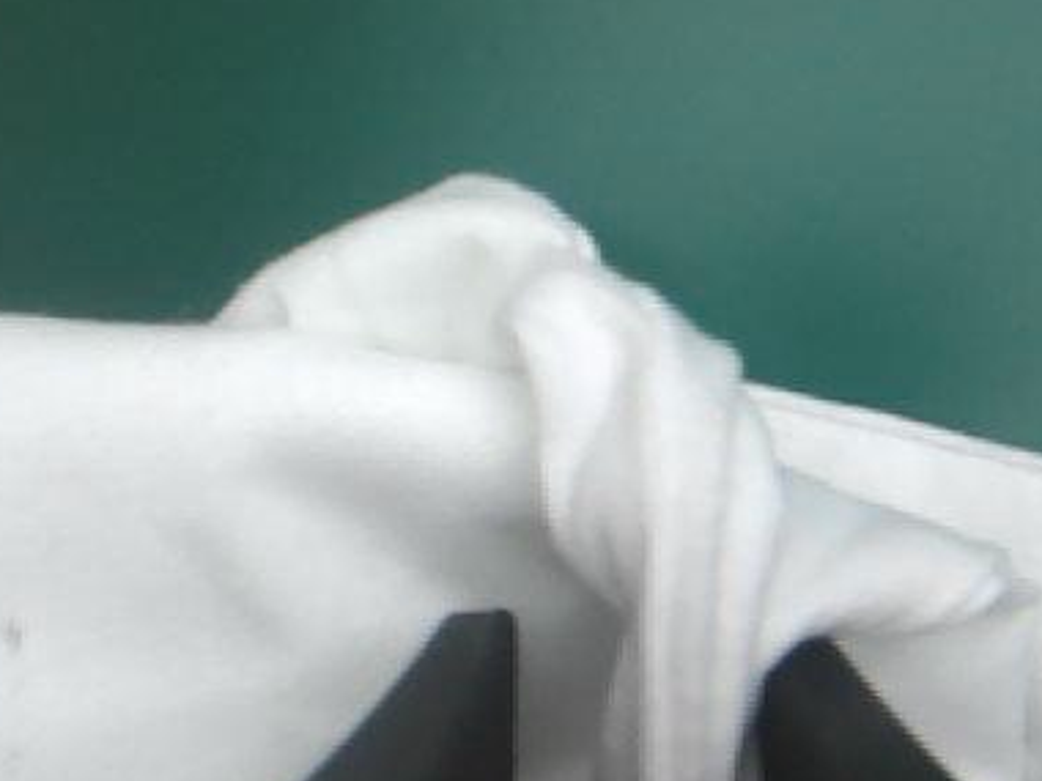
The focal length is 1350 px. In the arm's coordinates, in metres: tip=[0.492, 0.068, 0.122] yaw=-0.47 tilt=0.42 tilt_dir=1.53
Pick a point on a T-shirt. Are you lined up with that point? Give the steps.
T-shirt: at (69, 557)
Spot straight below the gripper: (629, 711)
Gap right in the image ≈ -0.056 m
Gap up in the image ≈ 0.012 m
Image right, in the arm's axes = (cos(yaw), sin(yaw)) = (cos(-0.47), sin(-0.47)) = (0.892, -0.453)
Image up, in the arm's axes = (-sin(yaw), cos(yaw)) = (0.453, 0.892)
Move = gap right × image right + gap up × image up = -0.056 × (0.892, -0.453) + 0.012 × (0.453, 0.892) = (-0.045, 0.036) m
New position = tip + move = (0.492, 0.068) + (-0.045, 0.036) = (0.447, 0.104) m
Length of the move = √((-0.045)² + 0.036²) = 0.058 m
Lined up (within 0.02 m)? 0.058 ≥ 0.02, so no
